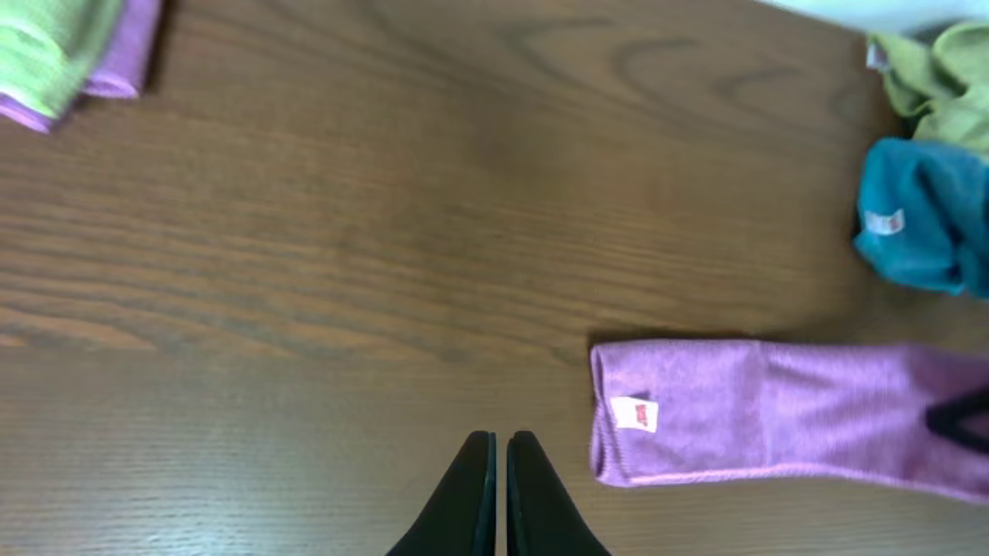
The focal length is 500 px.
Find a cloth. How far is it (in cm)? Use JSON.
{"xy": [753, 410], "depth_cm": 37.1}
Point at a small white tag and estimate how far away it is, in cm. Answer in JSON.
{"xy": [637, 411], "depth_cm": 35.2}
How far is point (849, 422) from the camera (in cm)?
37.6
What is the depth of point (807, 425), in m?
0.382
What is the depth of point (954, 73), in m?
0.478
